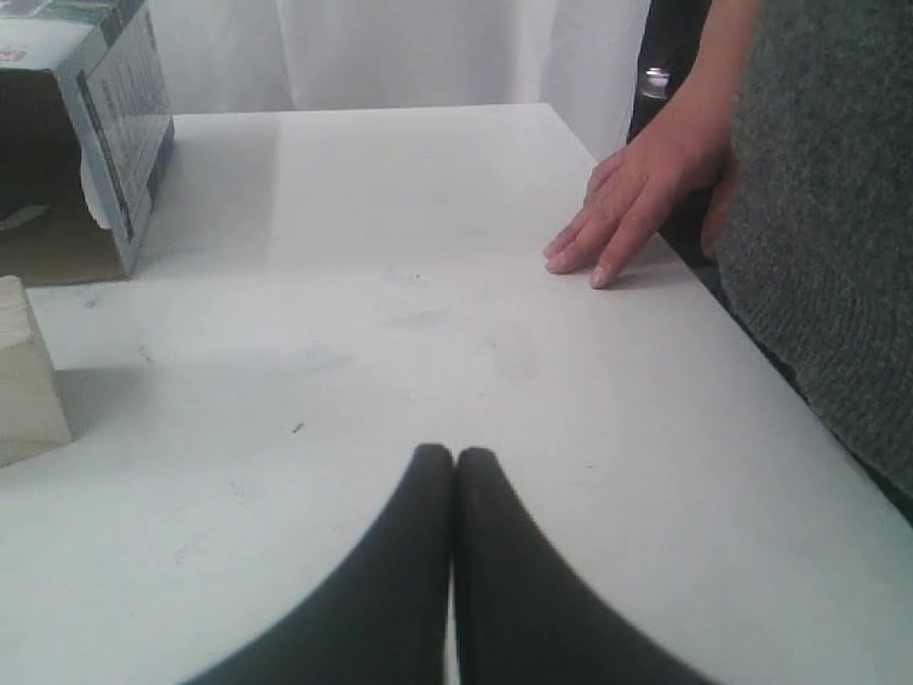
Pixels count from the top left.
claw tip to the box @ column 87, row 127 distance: 370 millimetres
